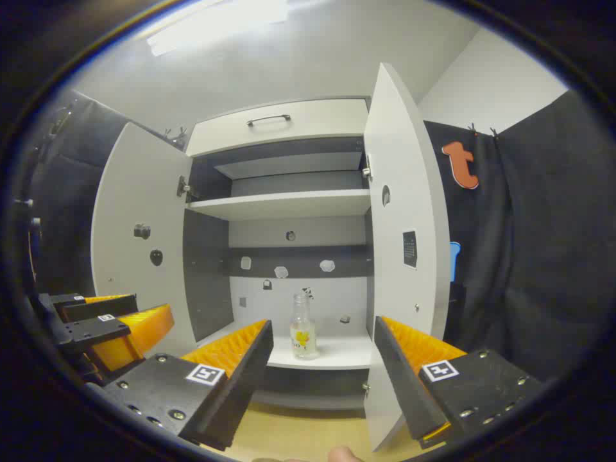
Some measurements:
**what is distance of the bottom shelf at (333, 353) to the camera
Measure in m.**
About 0.456 m.

**camera to the spot at (238, 336) distance pls
Measure in m.**
About 0.113 m.

**Say whether the spot at (205, 319) is located less than 1 m from the camera that shot this. True or false?**
True.

**Find the depth of the spot at (439, 311). Measure in m.**
About 0.140 m.

